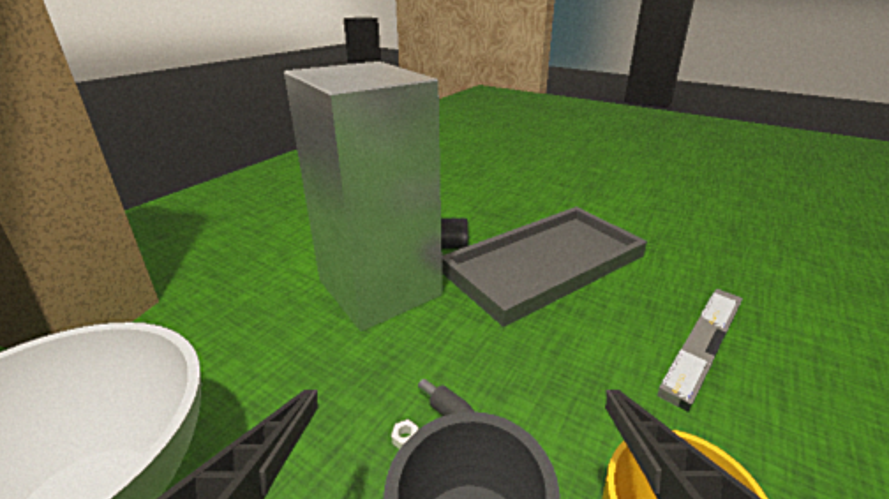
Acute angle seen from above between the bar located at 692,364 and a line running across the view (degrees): 47
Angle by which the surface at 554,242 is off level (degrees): 0
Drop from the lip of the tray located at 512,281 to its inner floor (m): 0.008
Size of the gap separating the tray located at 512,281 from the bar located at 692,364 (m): 0.054
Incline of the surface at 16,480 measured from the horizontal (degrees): 51
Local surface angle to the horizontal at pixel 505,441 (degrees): 87
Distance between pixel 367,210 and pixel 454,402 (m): 0.098
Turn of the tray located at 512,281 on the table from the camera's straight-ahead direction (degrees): 57
